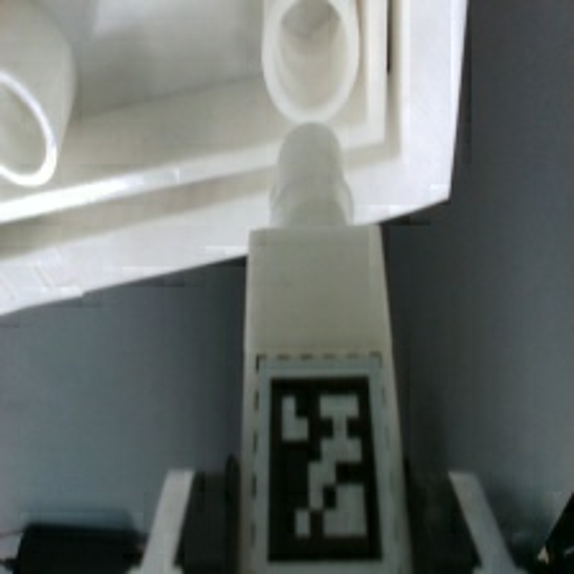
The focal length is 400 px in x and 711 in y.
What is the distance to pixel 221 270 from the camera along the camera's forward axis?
239mm

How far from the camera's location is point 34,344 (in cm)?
27.4

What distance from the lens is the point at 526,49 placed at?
173 millimetres

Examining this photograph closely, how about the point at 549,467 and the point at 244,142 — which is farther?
the point at 549,467

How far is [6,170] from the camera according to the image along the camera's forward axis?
0.17 meters

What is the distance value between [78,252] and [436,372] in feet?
0.76

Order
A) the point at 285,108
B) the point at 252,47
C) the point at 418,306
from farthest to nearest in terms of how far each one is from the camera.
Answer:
the point at 418,306, the point at 252,47, the point at 285,108

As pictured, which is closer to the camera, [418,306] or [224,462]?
[418,306]

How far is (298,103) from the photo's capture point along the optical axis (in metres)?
0.15

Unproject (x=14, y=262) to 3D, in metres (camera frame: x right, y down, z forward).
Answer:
(-0.130, -0.005, 0.190)

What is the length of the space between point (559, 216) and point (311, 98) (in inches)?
6.07

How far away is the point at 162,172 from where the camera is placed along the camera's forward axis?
0.17m

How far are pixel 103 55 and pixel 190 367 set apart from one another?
0.479 feet

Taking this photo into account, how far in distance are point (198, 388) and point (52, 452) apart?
0.15 meters

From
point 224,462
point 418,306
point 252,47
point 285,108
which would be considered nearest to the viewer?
point 285,108

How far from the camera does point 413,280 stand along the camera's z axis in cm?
24.2

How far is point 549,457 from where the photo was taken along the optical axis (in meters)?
0.35

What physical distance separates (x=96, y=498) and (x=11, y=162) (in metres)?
0.28

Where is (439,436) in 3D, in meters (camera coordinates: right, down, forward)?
(0.122, 0.072, 0.334)

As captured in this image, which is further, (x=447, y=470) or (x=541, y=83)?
(x=447, y=470)

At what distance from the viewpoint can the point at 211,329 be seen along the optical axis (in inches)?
10.47

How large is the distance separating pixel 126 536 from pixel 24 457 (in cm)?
12.7

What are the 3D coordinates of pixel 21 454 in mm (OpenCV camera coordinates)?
(-234, 84, 352)
